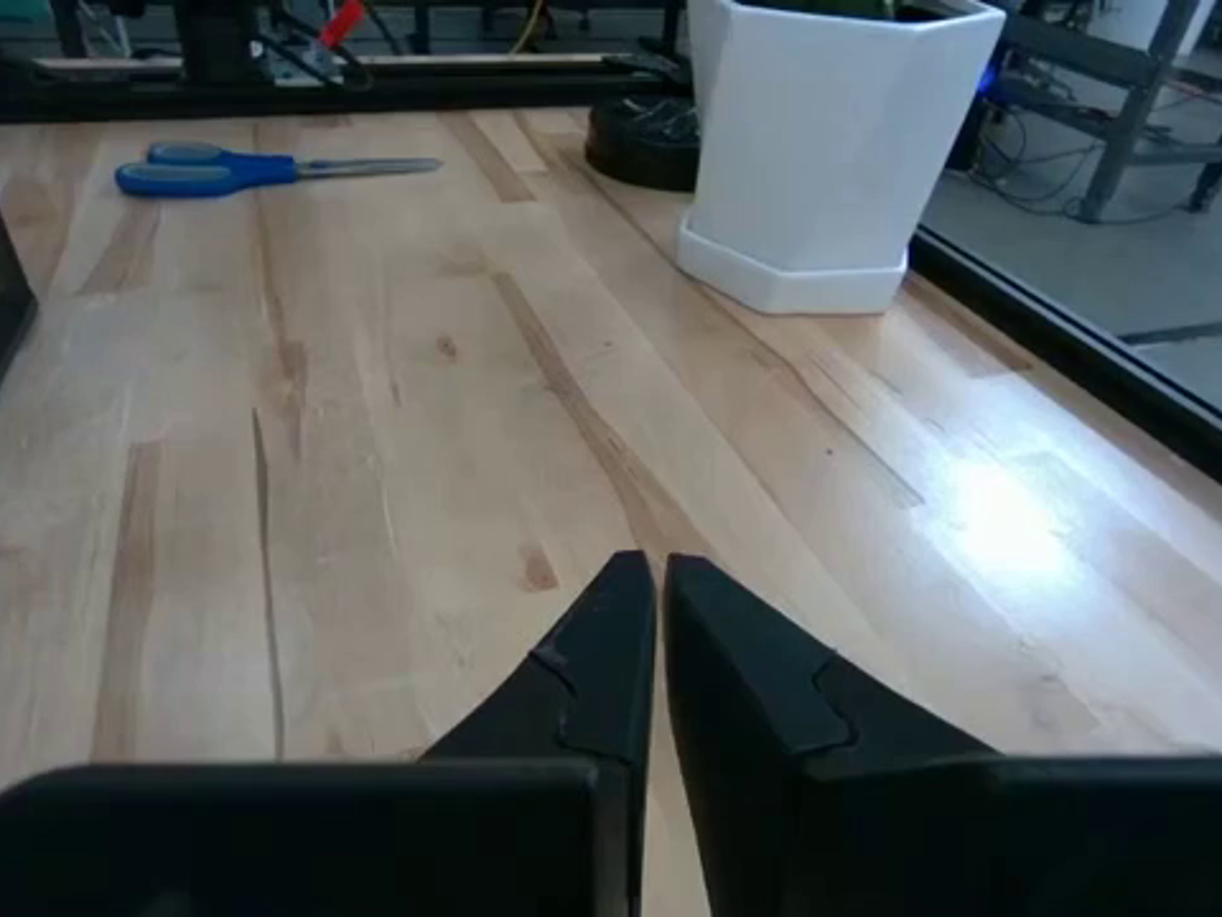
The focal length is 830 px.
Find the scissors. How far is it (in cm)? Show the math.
Pixel: (187, 169)
Edges: (118, 170), (434, 170)
Span in pixels = 434 - 118 = 316 px
Actual span: about 18.8 cm
Distance from the camera = focal length * actual span / span in pixels = 830 * 18.8 / 316 = 49.4 cm
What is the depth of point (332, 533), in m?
0.27
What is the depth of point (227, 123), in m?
0.60
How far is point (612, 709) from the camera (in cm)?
6.5
